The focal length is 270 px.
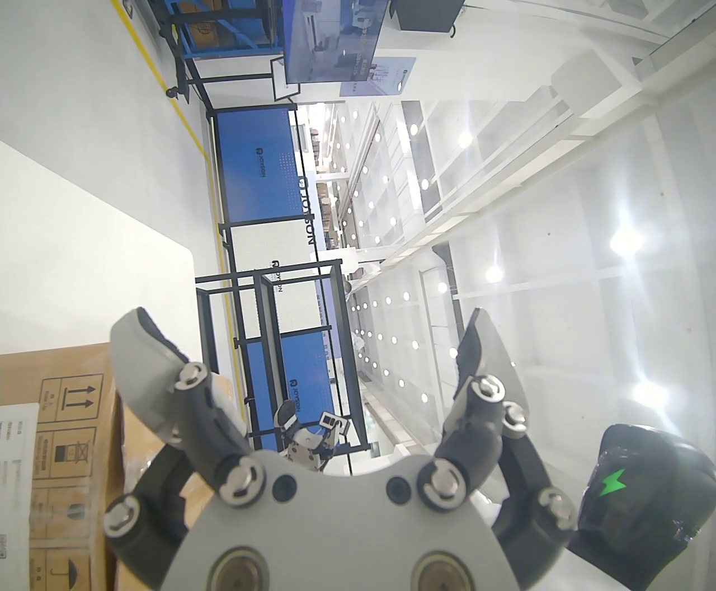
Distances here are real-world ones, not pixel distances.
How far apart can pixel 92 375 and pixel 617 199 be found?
14.760 ft

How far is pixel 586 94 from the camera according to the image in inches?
105.02

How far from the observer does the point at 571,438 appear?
364.6 cm

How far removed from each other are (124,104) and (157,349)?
2268mm

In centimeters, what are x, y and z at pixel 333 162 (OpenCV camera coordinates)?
(-15.7, -263.3, 507.5)

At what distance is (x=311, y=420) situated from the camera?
3.12m

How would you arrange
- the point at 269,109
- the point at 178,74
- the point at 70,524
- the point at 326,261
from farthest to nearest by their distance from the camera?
the point at 269,109 → the point at 178,74 → the point at 326,261 → the point at 70,524

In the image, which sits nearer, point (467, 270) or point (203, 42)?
point (203, 42)

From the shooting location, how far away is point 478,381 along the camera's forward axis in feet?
0.27

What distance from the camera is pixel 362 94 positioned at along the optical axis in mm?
3051

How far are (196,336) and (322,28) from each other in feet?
8.46

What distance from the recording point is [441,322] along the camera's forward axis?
18.153ft

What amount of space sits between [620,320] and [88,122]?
5070 mm

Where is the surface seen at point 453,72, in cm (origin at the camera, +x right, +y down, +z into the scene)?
(122.8, -249.5, 279.1)

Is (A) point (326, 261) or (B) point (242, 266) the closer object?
(A) point (326, 261)

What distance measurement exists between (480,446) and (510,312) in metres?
4.98

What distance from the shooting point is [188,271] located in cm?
74.9

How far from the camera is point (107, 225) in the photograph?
426 millimetres

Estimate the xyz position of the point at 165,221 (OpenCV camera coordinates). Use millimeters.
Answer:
(-1277, -572, 1893)

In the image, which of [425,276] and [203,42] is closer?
[203,42]

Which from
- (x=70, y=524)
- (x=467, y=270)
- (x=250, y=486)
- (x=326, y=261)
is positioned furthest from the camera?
(x=467, y=270)

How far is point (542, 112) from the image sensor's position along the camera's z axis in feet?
10.38

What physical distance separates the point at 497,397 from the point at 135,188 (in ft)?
6.88
